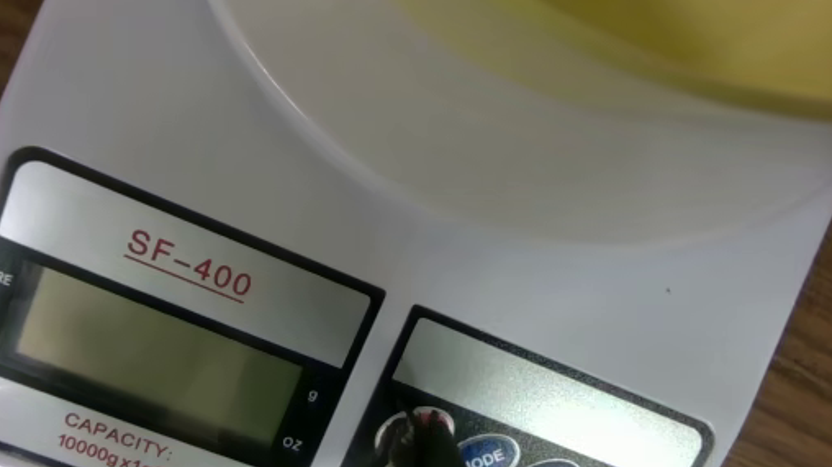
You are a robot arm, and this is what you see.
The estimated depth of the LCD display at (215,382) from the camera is 9.9 centimeters.
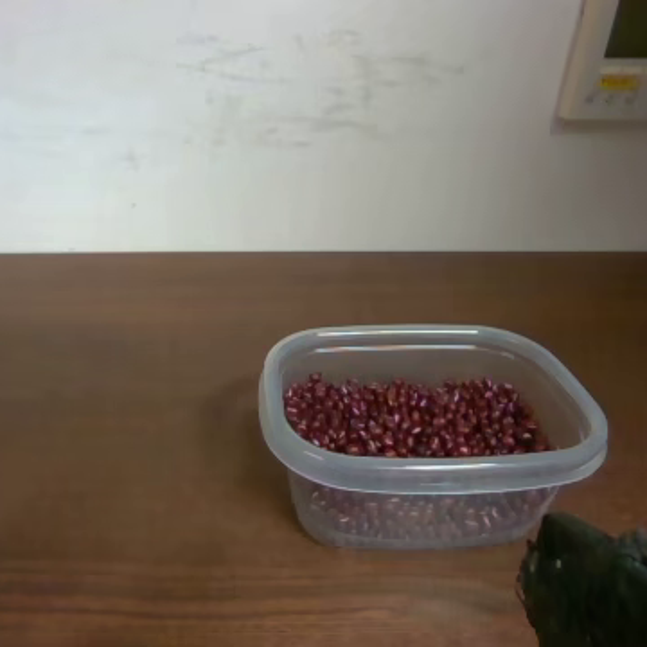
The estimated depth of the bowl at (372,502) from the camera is 26.9 centimeters.
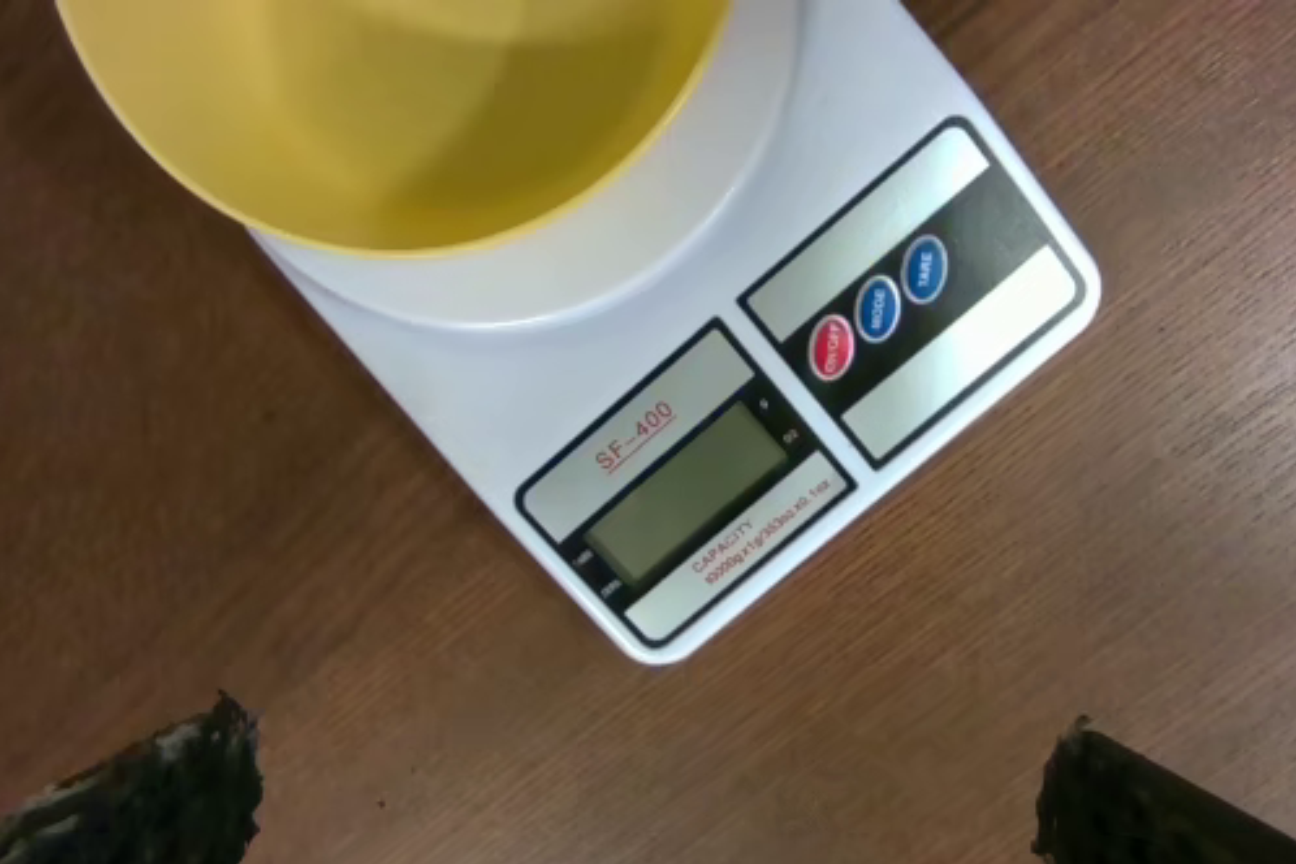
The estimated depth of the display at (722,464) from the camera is 21.1 centimeters.
